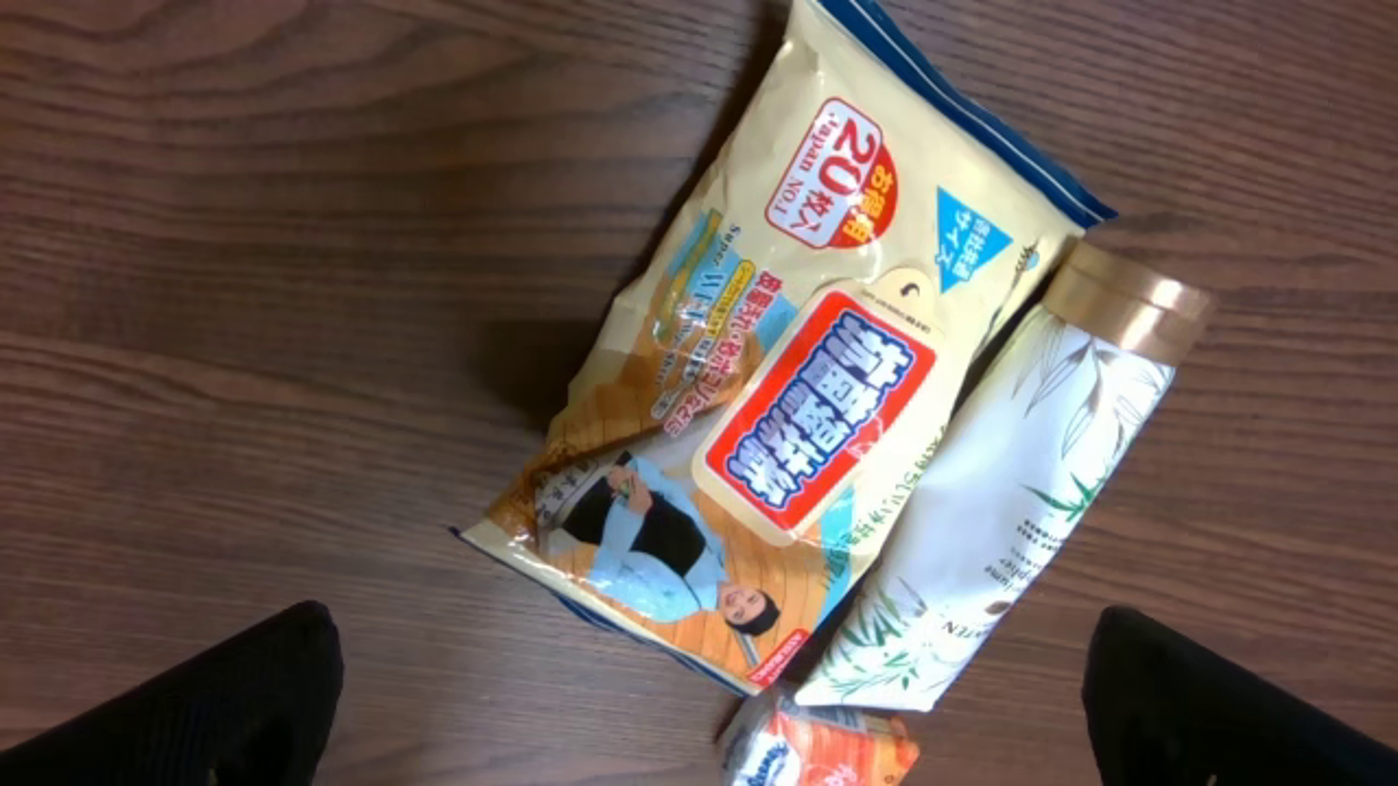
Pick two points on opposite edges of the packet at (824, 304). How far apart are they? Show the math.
Real span ≈ 19.7 cm
Endpoints: (613, 628), (960, 98)
Apparent span = √((960 − 613)² + (628 − 98)²) = 633 px
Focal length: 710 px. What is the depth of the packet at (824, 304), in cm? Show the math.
Distance = focal length × real span ÷ apparent span = 710 × 19.7 ÷ 633 = 22.1 cm
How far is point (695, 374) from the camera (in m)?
0.239
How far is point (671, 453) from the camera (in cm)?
23.7
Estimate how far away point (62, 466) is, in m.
0.250
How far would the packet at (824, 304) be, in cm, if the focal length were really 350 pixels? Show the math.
Distance = focal length × real span ÷ apparent span = 350 × 19.7 ÷ 633 = 10.9 cm
